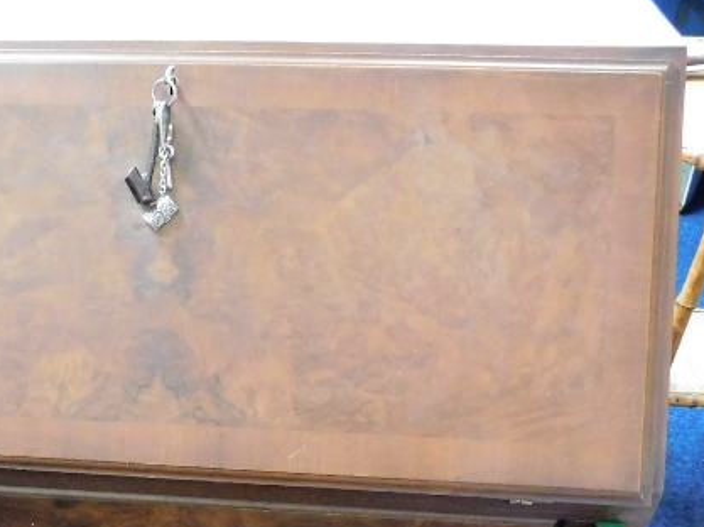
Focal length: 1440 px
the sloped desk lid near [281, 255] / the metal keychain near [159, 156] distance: 12.3 cm
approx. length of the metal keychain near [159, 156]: 12.7 cm
